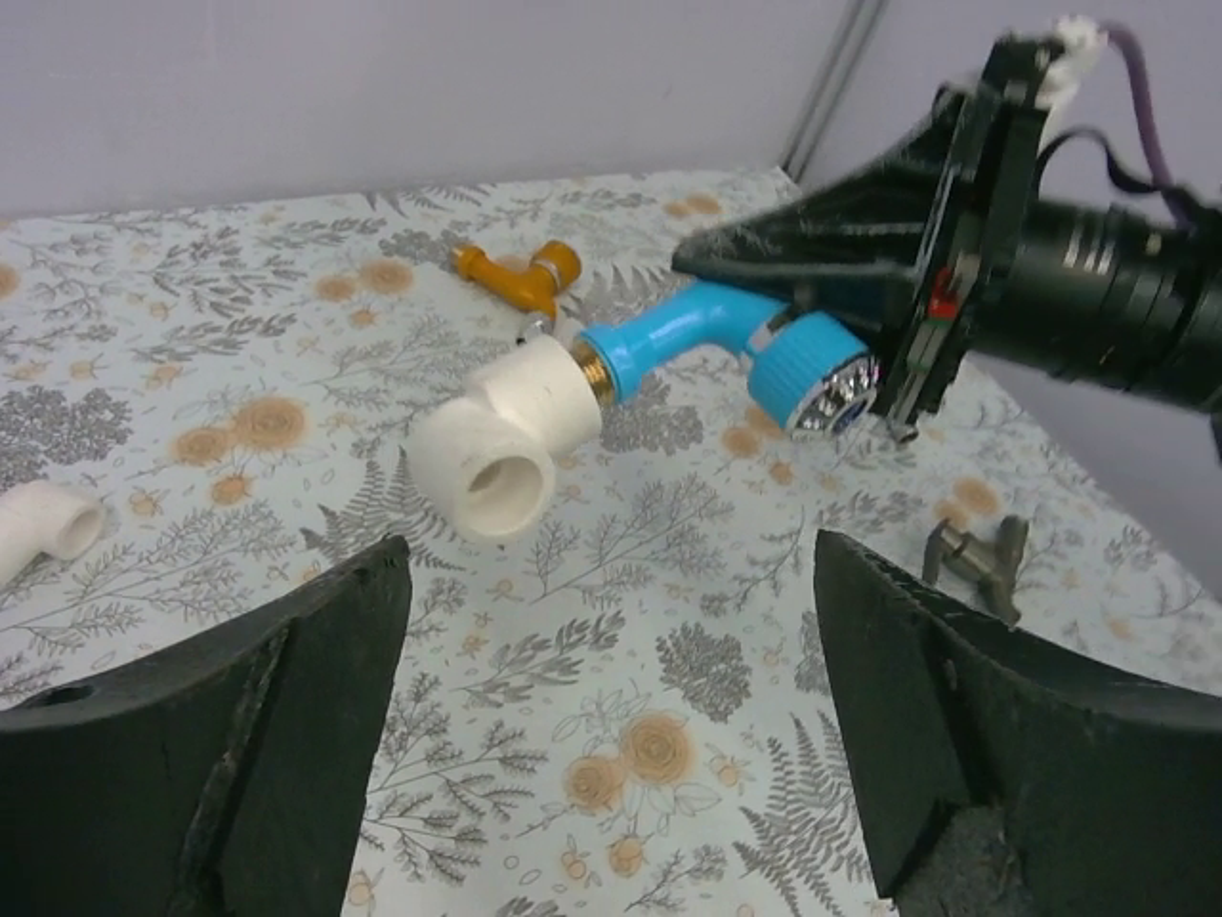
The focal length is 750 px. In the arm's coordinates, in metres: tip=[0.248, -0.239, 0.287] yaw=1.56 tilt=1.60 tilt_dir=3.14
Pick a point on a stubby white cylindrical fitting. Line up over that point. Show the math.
Stubby white cylindrical fitting: at (52, 520)
Where the gripper would land: (467, 884)
Error right in the picture ≈ -0.232 m
Error up in the picture ≈ 0.143 m
Picture right, in the arm's axes = (cos(yaw), sin(yaw)) = (cos(1.56), sin(1.56)) = (0.011, 1.000)
Picture up, in the arm's axes = (-sin(yaw), cos(yaw)) = (-1.000, 0.011)
Move = error right · picture right + error up · picture up = -0.232 · (0.011, 1.000) + 0.143 · (-1.000, 0.011) = (-0.146, -0.230) m
Target = tip + move = (0.248, -0.239) + (-0.146, -0.230) = (0.102, -0.469) m
Distance to move = √((-0.146)² + (-0.230)²) = 0.272 m
Already lined up (within 0.02 m)? 0.272 ≥ 0.02, so no
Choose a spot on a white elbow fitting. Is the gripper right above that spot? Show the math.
White elbow fitting: at (485, 449)
Where the gripper would land: (467, 884)
Error right in the picture ≈ -0.028 m, ignoring height (the point only appears right of the landing spot because of the viewpoint)
Error up in the picture ≈ 0.057 m
Picture right, in the arm's axes = (cos(yaw), sin(yaw)) = (cos(1.56), sin(1.56)) = (0.011, 1.000)
Picture up, in the arm's axes = (-sin(yaw), cos(yaw)) = (-1.000, 0.011)
Move = error right · picture right + error up · picture up = -0.028 · (0.011, 1.000) + 0.057 · (-1.000, 0.011) = (-0.057, -0.027) m
Target = tip + move = (0.248, -0.239) + (-0.057, -0.027) = (0.191, -0.266) m
Distance to move = √((-0.057)² + (-0.027)²) = 0.063 m
Lined up (within 0.02 m)? 0.063 ≥ 0.02, so no
